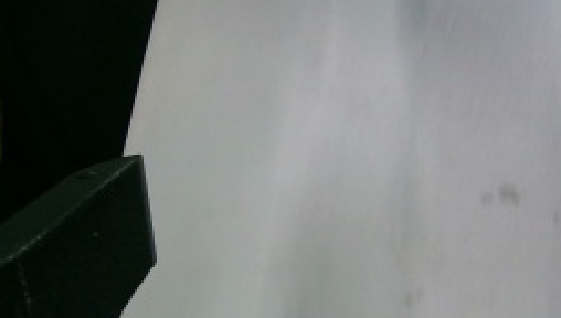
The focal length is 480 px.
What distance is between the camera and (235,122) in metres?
0.210

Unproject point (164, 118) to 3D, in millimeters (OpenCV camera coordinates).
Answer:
(-49, -18, 213)

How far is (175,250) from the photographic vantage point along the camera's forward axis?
0.194m

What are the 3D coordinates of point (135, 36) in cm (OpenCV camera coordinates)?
(-9.4, -8.1, 32.9)

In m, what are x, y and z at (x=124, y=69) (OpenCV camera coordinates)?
(-0.098, -0.058, 0.320)

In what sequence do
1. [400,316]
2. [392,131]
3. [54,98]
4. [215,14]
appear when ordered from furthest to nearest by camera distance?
[54,98], [215,14], [392,131], [400,316]

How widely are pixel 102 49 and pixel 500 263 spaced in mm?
269

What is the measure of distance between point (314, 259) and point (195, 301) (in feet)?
0.156

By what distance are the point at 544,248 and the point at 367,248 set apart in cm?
7.1

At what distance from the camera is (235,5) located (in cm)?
22.8

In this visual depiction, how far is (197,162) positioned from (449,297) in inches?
4.51

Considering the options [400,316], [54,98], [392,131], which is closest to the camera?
[400,316]

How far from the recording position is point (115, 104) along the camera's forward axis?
31.2 cm

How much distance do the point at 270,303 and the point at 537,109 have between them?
14.1 cm

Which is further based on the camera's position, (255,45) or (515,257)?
(255,45)

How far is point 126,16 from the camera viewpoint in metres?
0.334

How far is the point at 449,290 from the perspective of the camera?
0.180 metres

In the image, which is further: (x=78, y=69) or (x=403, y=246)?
(x=78, y=69)

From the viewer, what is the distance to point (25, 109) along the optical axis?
11.89 inches

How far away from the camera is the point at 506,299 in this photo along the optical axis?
177 mm

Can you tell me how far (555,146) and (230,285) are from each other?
14.7 centimetres

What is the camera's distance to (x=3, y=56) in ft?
1.010
